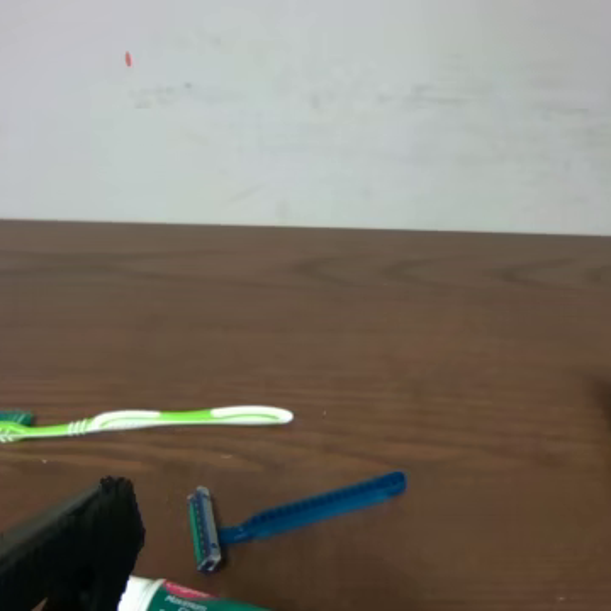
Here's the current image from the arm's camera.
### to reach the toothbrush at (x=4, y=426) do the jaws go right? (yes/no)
No.

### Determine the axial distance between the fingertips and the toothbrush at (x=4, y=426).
7.5 in.

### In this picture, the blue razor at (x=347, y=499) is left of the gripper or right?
Left.

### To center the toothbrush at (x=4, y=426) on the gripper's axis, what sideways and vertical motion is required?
Left by 9.1 in, then down by 5.4 in.

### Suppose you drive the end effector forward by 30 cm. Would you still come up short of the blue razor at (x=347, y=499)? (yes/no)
No.

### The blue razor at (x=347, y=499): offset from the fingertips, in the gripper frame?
Left by 0.9 in, then down by 6.1 in, then forward by 6.0 in.

